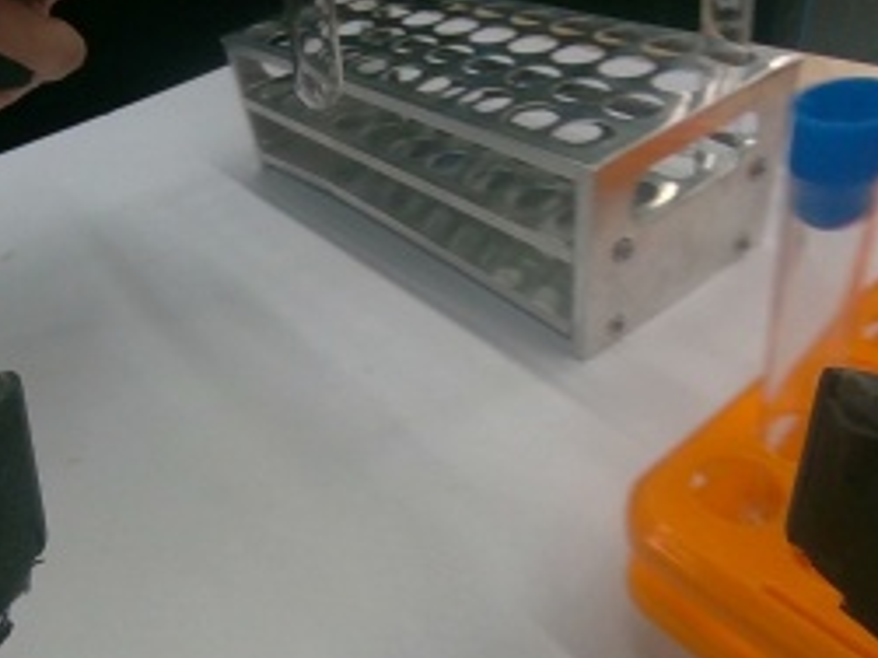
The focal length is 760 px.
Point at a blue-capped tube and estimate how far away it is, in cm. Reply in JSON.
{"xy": [851, 110], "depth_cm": 11.5}
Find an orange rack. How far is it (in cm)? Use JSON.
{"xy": [729, 586], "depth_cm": 14.7}
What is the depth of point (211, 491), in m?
0.252
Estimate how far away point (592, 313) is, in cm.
25.7
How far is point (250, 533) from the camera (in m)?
0.236
